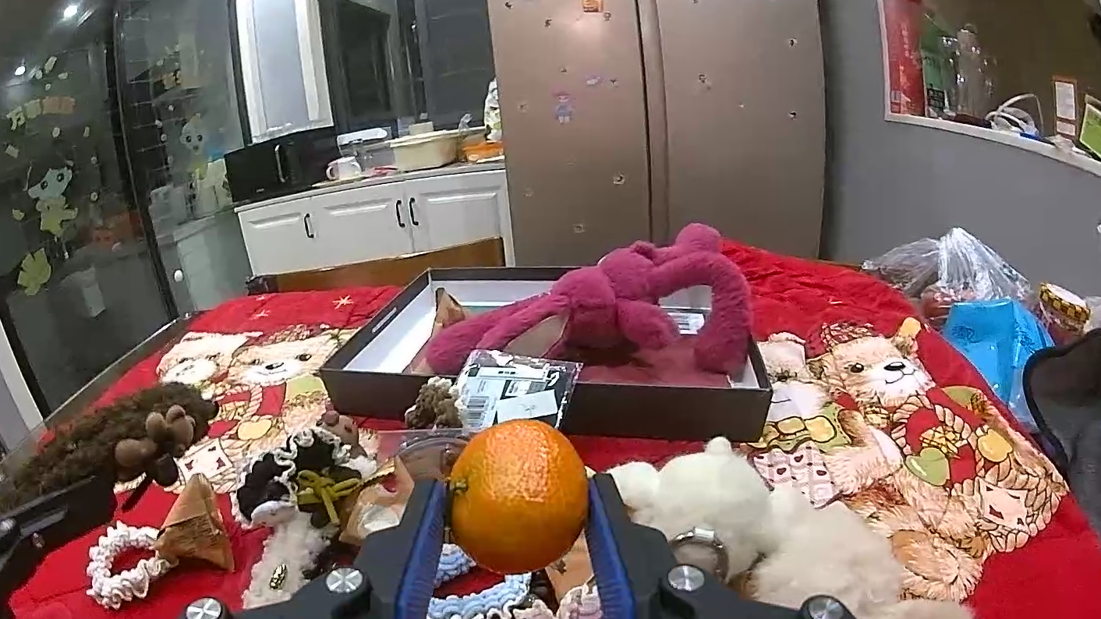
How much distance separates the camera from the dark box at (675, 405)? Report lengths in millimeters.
278 millimeters, roughly.
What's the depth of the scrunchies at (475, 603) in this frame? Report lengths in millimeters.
The camera is 186 millimeters from the scrunchies at (475, 603).
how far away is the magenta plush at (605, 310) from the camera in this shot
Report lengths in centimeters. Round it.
It's roughly 34 centimeters from the lens.
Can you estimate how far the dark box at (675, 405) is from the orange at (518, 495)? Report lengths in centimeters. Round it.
Estimated: 20 centimeters.
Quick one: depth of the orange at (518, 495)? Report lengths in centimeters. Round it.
That's 10 centimeters.
